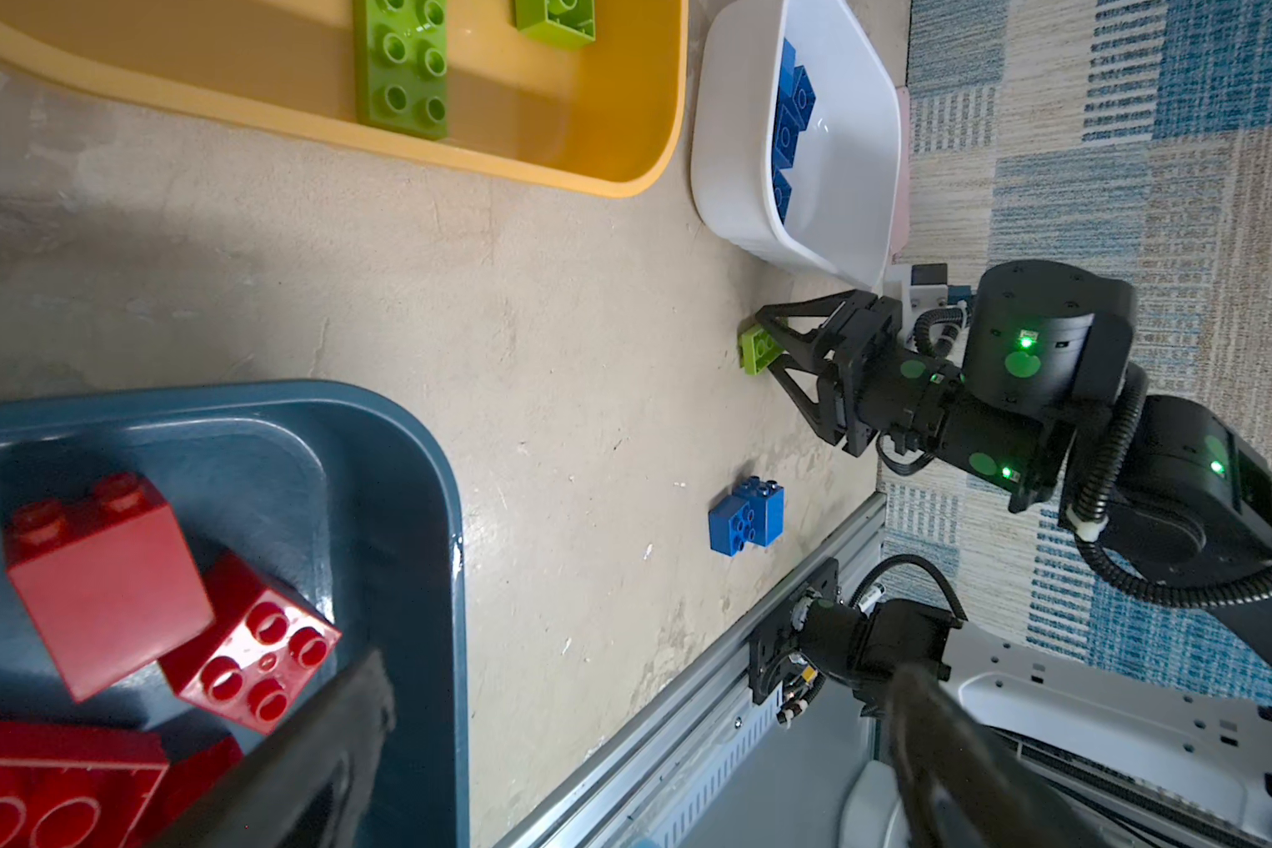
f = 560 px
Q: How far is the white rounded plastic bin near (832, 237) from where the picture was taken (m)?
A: Around 0.501 meters.
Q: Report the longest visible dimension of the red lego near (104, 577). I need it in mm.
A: 44 millimeters.
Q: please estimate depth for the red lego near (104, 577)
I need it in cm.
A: That's 14.0 centimeters.
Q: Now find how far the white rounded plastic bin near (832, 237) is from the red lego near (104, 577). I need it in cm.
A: The distance is about 50.0 centimeters.
